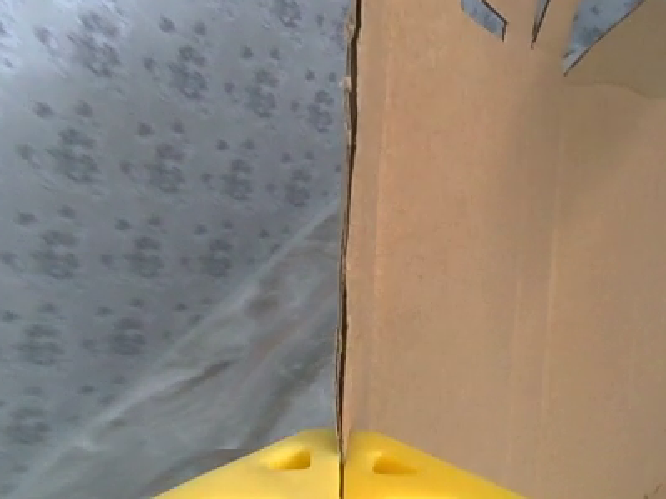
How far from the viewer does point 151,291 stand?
0.625 metres

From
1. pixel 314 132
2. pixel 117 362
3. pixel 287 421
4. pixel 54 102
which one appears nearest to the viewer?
pixel 54 102

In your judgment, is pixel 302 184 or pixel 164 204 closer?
pixel 164 204

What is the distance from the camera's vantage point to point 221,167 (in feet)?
2.022

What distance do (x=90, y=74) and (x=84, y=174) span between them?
0.267 ft

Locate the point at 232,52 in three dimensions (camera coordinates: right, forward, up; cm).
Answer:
(-8.8, 56.5, 17.2)

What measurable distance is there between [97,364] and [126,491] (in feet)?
0.390

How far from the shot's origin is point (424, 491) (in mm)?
73

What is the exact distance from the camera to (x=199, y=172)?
0.601 meters

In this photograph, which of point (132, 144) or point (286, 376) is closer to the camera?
point (132, 144)

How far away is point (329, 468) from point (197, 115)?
1.726ft

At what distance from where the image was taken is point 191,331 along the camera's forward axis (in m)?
0.666

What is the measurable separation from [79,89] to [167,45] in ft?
0.261

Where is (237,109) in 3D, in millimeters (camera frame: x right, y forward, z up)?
(-88, 598, 129)

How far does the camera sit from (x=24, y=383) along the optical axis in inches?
22.43

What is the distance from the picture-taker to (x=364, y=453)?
0.273ft

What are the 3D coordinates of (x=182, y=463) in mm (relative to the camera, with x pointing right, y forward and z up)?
(-131, 577, -186)

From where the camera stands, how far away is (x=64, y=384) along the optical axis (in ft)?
1.974

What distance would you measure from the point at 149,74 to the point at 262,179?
0.580 ft

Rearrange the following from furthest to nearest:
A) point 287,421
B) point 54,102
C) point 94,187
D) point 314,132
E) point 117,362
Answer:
point 314,132 > point 117,362 > point 287,421 > point 94,187 > point 54,102

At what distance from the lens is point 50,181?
1.643 feet

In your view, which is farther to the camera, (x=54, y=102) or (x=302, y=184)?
(x=302, y=184)

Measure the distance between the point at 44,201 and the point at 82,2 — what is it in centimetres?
15.3
